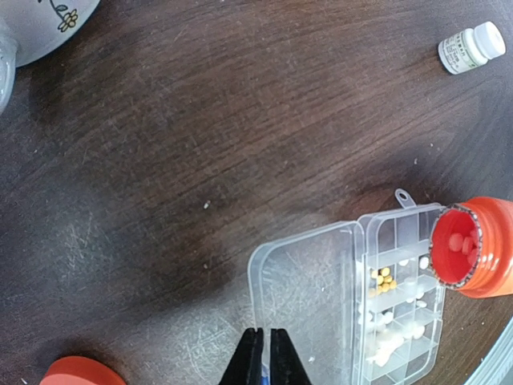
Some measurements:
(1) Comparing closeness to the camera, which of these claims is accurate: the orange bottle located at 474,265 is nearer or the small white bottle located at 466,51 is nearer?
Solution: the orange bottle is nearer
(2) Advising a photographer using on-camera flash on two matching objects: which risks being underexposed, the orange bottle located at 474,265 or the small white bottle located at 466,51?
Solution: the small white bottle
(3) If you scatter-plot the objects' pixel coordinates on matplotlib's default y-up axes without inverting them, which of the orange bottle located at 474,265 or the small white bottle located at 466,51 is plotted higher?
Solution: the orange bottle
